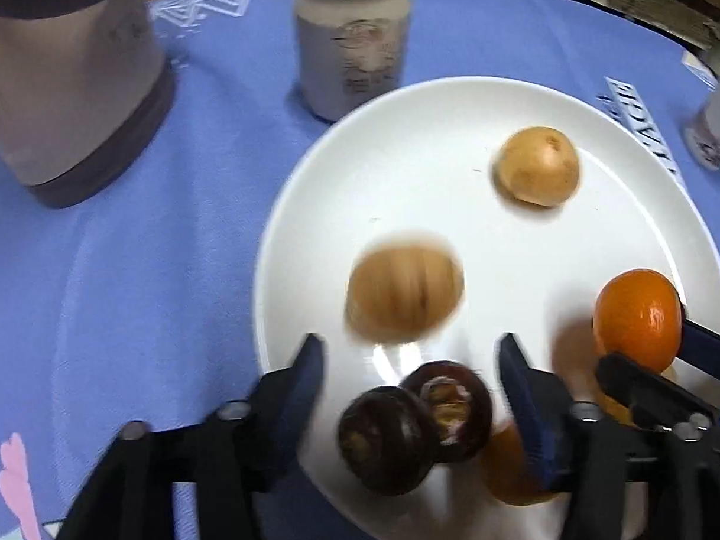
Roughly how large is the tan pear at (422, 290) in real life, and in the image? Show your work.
Physical size ≈ 4.8 cm
Edges: (346, 296), (464, 287)
Size in the image = √((464 − 346)² + (296 − 287)²) = 118 px
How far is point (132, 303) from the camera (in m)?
0.151
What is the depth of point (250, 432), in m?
0.070
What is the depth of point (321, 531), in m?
0.121
